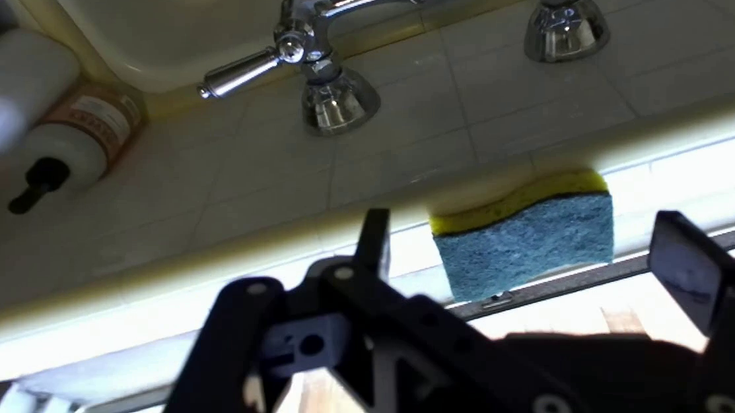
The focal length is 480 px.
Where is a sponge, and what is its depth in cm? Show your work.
Pixel: (541, 231)
Endpoints: (441, 258), (612, 209)
Apparent span = sqrt((612 - 441)^2 + (258 - 209)^2) = 178 px
True span ≈ 11.1 cm
Distance = focal length * true span / apparent span = 480 * 11.1 / 178 = 29.9 cm
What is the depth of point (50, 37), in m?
0.488
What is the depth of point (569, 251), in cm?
32.2
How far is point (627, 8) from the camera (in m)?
0.429
